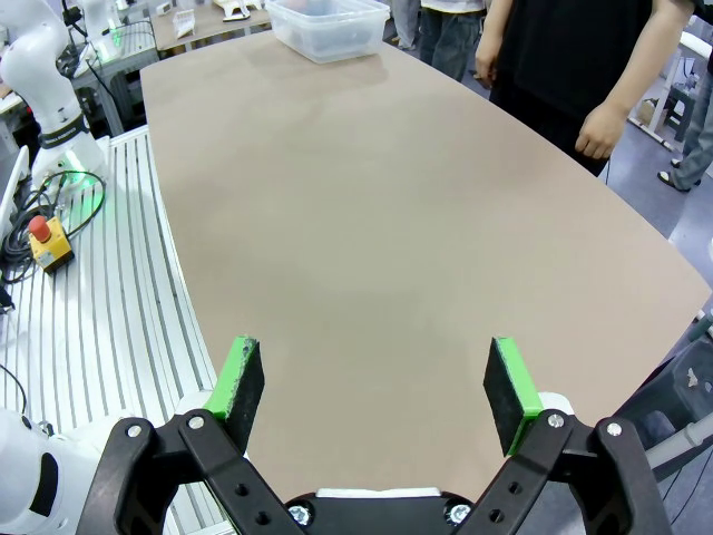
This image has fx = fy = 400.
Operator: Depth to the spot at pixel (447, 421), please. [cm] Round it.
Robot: 33 centimetres
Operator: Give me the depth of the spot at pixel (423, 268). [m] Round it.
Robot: 0.43 metres
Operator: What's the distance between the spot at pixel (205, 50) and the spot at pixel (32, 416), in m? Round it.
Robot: 0.96 metres
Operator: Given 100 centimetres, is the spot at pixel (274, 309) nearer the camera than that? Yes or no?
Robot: yes
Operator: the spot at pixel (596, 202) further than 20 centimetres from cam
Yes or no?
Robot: yes
